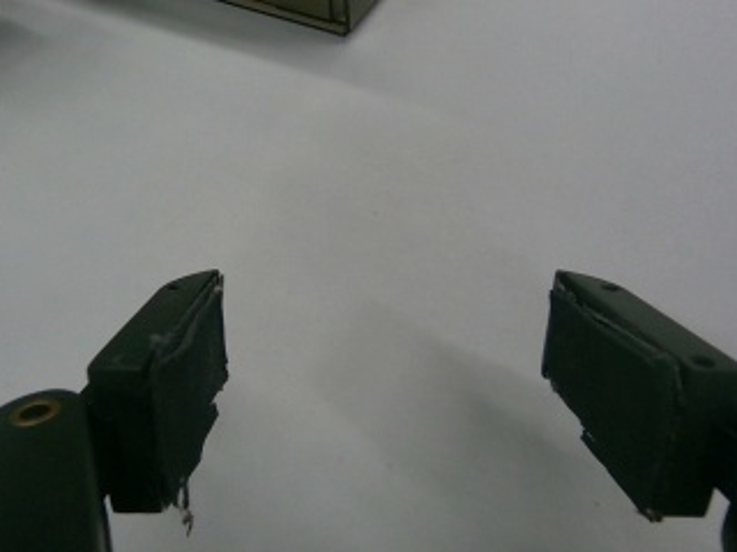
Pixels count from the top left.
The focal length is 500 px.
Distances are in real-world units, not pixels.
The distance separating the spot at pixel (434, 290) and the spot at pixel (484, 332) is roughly 1.8 cm.
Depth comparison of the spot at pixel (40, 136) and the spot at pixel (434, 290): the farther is the spot at pixel (40, 136).
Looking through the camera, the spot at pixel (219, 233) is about 15.3 cm away.
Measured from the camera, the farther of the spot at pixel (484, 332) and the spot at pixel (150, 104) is the spot at pixel (150, 104).
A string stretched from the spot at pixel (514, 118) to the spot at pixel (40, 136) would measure 16.9 cm.
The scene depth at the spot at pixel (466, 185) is 15.7 cm.
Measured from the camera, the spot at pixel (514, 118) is 16.9 cm away.
